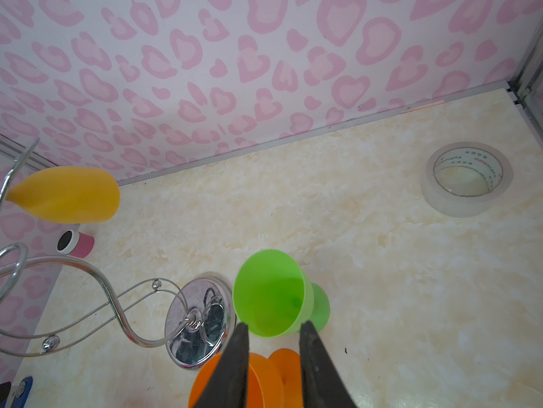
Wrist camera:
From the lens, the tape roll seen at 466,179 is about 14.4in away.
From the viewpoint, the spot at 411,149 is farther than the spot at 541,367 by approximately 6.6in.
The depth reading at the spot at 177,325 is 16.6in.
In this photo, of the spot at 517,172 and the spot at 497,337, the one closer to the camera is the spot at 497,337.
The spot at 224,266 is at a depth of 18.3in.
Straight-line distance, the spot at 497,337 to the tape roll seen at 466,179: 8.4in.
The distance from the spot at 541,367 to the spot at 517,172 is 9.6in.
